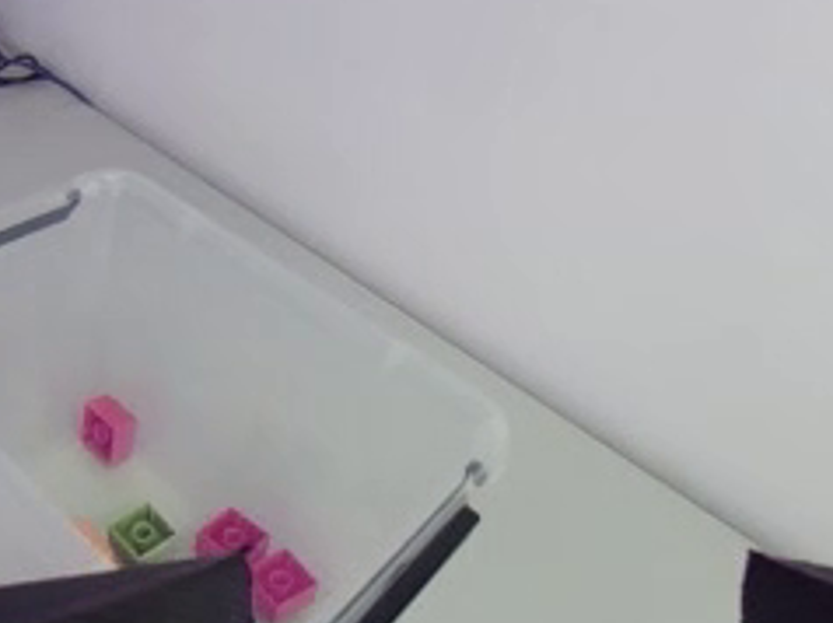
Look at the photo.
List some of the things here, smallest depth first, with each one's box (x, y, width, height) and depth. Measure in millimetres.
green toy block: [108, 504, 64, 60]; 413 mm
pink toy block: [252, 550, 66, 73]; 425 mm
pink toy block: [192, 508, 78, 52]; 439 mm
pink toy block: [80, 396, 56, 70]; 453 mm

